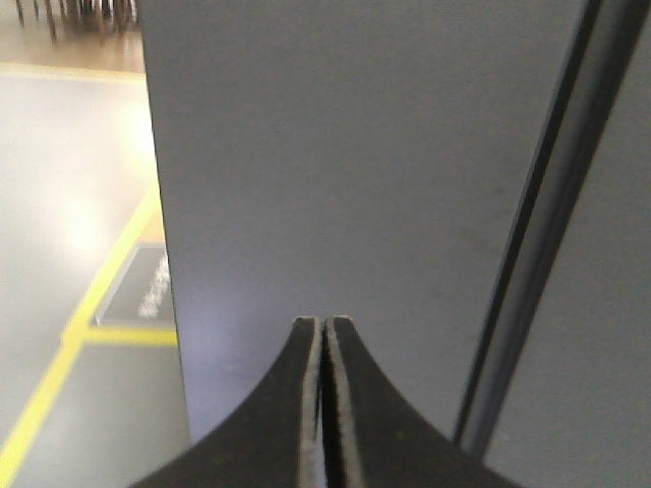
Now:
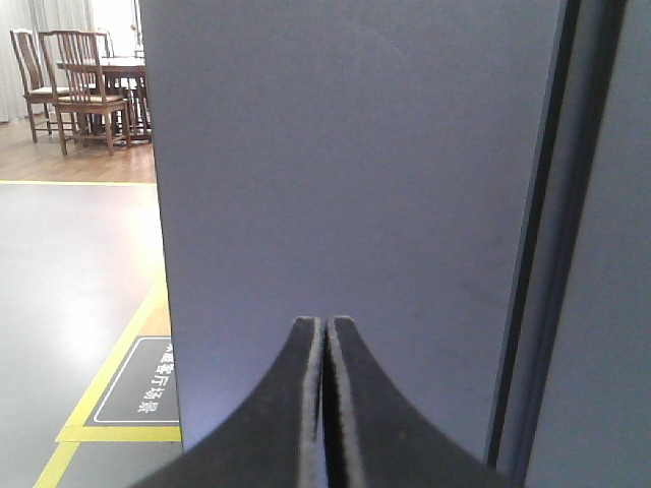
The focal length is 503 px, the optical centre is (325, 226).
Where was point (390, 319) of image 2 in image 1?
[383, 266]
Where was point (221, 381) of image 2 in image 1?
[215, 316]
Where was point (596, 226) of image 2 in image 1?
[603, 186]
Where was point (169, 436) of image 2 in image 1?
[167, 340]
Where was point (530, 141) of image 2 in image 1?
[546, 93]
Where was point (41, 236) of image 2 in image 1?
[33, 132]
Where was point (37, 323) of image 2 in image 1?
[34, 224]
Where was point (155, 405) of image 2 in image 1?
[154, 310]
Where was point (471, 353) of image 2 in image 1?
[461, 299]
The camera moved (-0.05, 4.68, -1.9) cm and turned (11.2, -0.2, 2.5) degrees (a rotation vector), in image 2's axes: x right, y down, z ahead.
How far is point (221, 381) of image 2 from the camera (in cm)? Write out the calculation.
Match in image 1: (215, 316)
Lens distortion: small
With the camera's turn undone = (215, 316) rotated by (-11.2, 0.2, -2.5) degrees = (217, 428)
Shift in y = 428 − 381 = 47 px
Pixels from centre = 428 − 226 = 202 px
Depth = (focal length × move down − pixels from centre × move ahead) ÷ shift = (503 × 4.68 − 202 × (-1.9)) ÷ 47 = (2354.04 − (-383.8)) ÷ 47 = 2737.84 ÷ 47 = 58.3 cm
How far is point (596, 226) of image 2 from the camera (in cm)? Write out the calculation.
Match in image 1: (603, 186)
Lens distortion: small
With the camera's turn undone = (603, 186) rotated by (-11.2, 0.2, -2.5) degrees = (606, 272)
Shift in y = 272 − 226 = 46 px
Pixels from centre = 272 − 226 = 46 px
Depth = (focal length × move down − pixels from centre × move ahead) ÷ shift = (503 × 4.68 − 46 × (-1.9)) ÷ 46 = (2354.04 − (-87.4)) ÷ 46 = 2441.44 ÷ 46 = 53.1 cm
